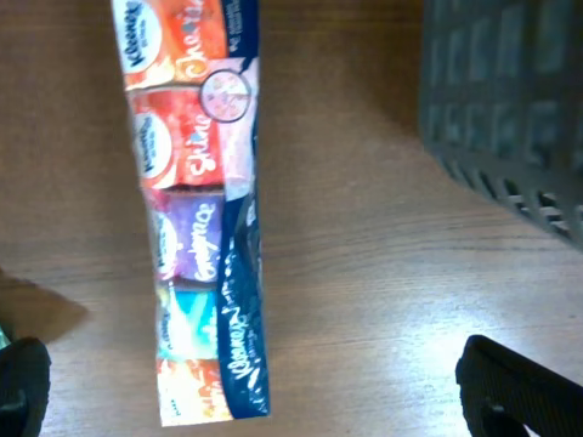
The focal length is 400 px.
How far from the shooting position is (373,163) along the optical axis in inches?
11.29

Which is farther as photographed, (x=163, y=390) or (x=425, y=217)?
(x=425, y=217)

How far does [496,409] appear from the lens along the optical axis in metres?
0.086

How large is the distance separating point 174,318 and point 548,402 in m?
0.198

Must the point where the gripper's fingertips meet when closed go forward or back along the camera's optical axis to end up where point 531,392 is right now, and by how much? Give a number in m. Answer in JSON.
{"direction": "back", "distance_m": 0.022}

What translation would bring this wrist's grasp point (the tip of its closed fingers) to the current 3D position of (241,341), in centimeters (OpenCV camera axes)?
(-2.5, 4.1, 14.4)

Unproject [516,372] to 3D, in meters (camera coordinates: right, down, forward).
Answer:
(0.043, 0.029, 0.077)

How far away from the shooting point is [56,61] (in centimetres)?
24.0

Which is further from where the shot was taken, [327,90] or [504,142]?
[327,90]

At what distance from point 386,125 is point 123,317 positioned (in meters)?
0.238

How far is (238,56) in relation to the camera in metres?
0.202

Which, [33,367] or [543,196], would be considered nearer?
[33,367]

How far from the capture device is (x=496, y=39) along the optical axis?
0.169 metres

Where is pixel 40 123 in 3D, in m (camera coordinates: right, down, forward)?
(-0.164, -0.062, 0.247)

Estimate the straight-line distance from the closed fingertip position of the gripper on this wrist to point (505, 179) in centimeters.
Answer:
13.8

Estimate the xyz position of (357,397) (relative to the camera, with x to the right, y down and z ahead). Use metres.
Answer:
(0.056, 0.152, 0.338)

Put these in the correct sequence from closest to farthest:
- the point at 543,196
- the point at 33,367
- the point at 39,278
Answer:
1. the point at 33,367
2. the point at 543,196
3. the point at 39,278

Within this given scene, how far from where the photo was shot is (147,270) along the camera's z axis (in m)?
0.282

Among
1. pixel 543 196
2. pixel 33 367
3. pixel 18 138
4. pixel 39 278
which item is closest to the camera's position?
pixel 33 367

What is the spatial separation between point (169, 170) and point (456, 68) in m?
0.159

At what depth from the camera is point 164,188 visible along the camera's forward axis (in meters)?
0.212

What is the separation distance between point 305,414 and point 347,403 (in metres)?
0.037

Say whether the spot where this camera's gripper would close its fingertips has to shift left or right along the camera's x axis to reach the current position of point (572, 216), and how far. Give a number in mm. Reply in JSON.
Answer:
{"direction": "right", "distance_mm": 103}

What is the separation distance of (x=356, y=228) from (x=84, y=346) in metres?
0.224

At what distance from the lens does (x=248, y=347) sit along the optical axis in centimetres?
24.4

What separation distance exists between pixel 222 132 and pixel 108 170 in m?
0.104

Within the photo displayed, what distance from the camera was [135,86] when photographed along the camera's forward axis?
0.200 m
